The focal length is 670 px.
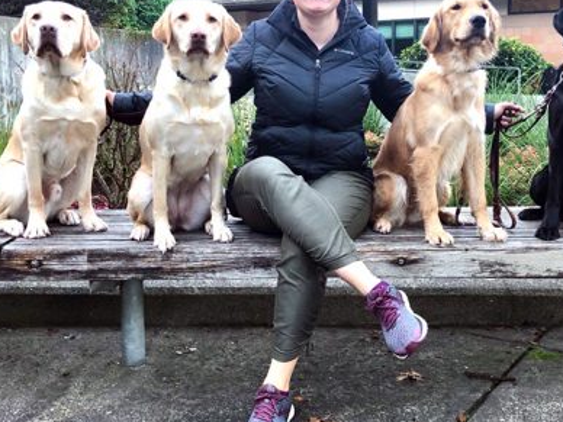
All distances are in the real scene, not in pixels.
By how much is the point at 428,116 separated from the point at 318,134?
0.48 metres

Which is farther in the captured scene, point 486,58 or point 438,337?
point 438,337

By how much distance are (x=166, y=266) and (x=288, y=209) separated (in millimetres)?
549

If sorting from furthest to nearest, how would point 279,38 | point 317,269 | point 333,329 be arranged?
point 333,329 → point 279,38 → point 317,269

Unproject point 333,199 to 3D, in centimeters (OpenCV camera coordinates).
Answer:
(21, -5, 274)

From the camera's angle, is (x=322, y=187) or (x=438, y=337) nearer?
(x=322, y=187)

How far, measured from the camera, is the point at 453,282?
3.47 meters

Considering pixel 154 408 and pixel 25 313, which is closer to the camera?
pixel 154 408

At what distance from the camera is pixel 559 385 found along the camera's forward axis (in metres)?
2.76

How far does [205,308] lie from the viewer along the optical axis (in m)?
3.55

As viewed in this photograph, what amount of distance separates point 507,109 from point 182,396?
1909 millimetres

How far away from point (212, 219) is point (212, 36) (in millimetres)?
789

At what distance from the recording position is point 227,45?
2.79m

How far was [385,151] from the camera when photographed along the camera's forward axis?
3164 millimetres

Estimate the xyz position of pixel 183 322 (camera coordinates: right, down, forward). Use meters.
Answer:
(-0.51, 0.58, 3.57)

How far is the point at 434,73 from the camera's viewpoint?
9.25ft

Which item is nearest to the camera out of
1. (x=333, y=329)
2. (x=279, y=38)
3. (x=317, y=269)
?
(x=317, y=269)

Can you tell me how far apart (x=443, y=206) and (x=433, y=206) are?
36 centimetres

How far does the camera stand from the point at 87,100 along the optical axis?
2.89m

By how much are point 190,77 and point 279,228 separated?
2.36ft

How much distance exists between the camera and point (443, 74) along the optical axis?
2794 millimetres

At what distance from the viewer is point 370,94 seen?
3.08 m

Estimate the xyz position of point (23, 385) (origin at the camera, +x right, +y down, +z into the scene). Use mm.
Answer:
(-1085, 732, 2962)
